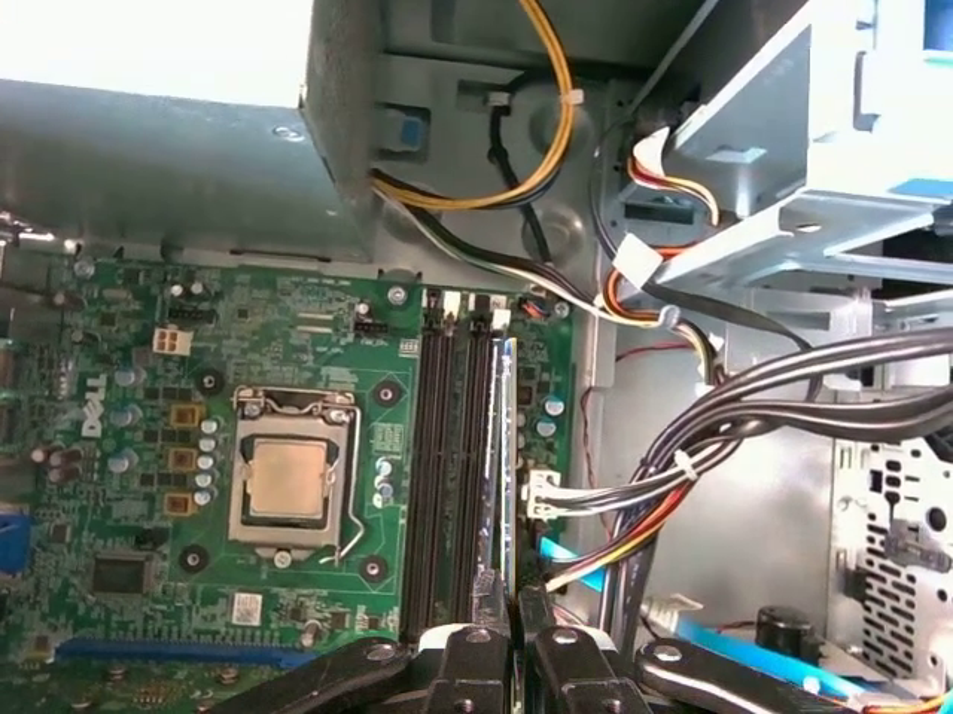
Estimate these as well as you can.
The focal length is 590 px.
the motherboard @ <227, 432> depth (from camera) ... 0.250 m
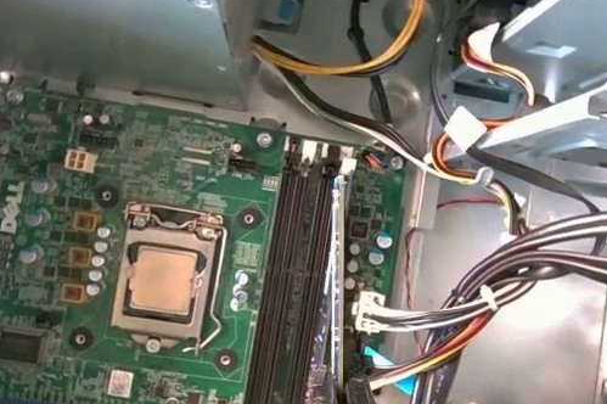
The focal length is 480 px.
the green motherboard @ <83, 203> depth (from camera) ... 0.252 m
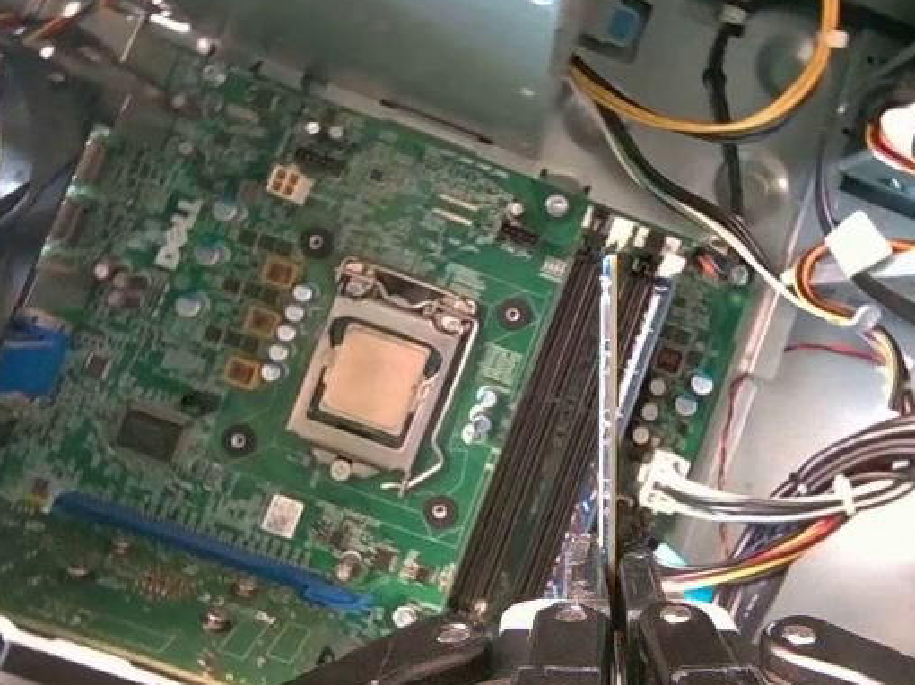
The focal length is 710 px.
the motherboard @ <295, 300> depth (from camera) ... 0.254 m
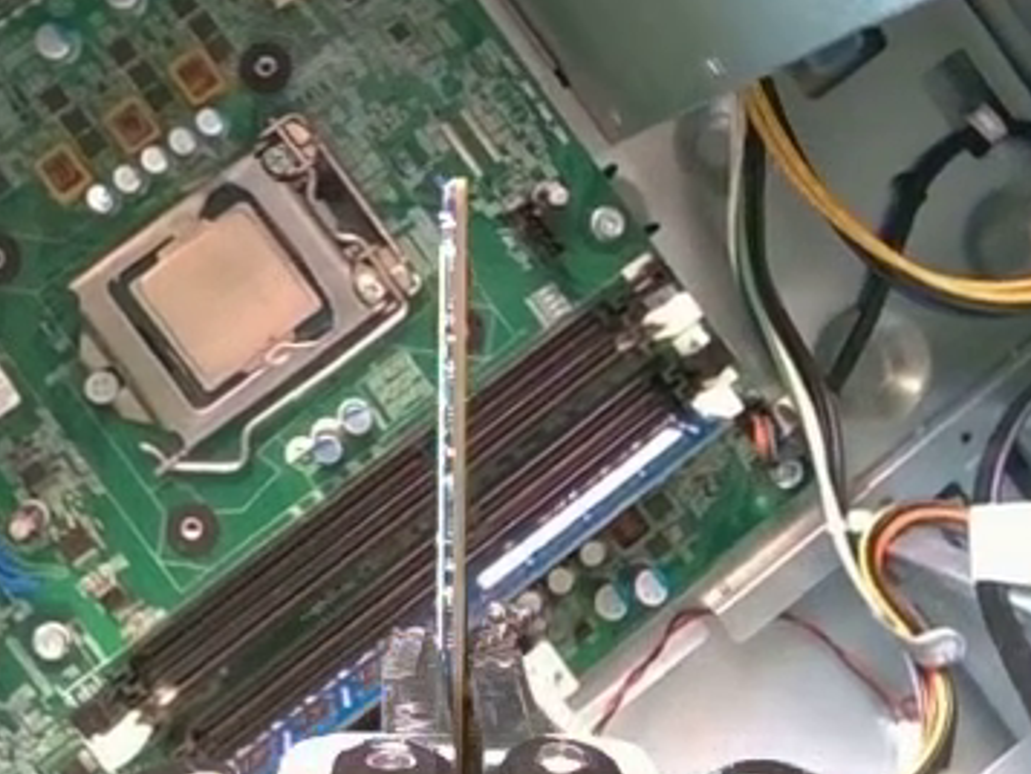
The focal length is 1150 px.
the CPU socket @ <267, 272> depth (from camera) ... 0.259 m
